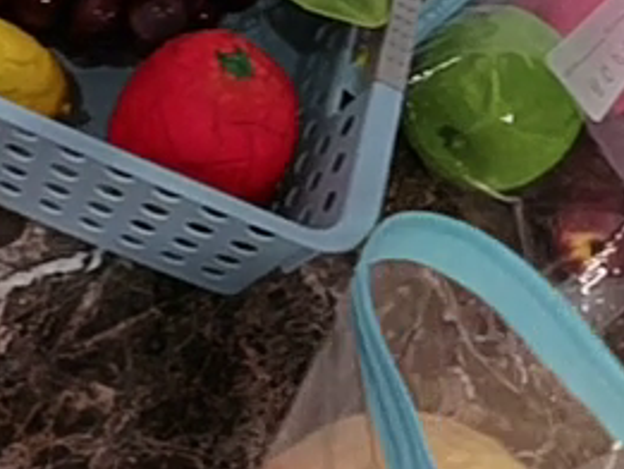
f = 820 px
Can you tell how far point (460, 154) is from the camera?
327 mm
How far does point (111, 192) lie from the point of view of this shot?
242 mm
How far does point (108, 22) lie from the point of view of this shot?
265 mm
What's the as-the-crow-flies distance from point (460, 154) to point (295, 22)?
98 mm
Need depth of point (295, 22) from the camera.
360 mm
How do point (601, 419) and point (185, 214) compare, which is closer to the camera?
point (601, 419)
